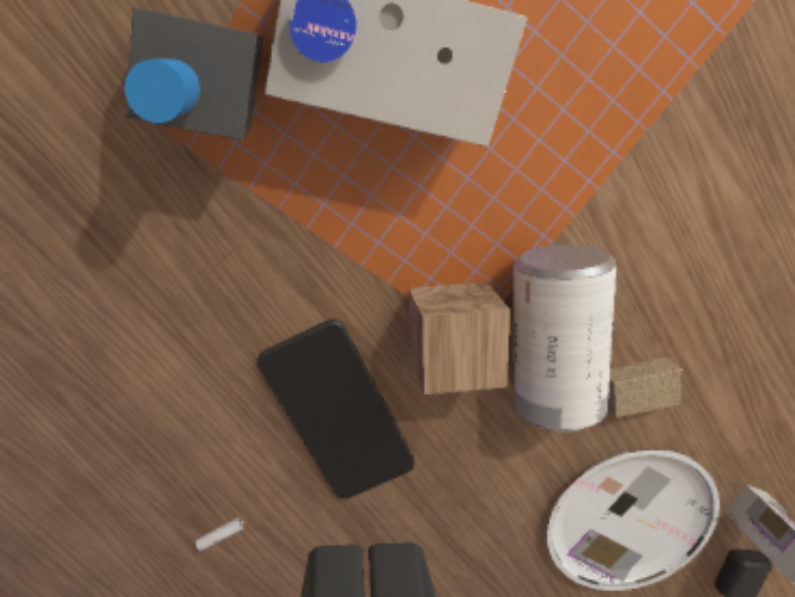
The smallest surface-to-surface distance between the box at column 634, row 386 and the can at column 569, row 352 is 0.6 inches.
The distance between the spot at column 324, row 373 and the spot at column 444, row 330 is 4.3 inches.
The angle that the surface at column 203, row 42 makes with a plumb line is 90 degrees.
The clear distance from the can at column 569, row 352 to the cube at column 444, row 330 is 0.5 inches.
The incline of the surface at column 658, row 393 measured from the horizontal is 0 degrees.
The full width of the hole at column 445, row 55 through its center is 0.3 inches.
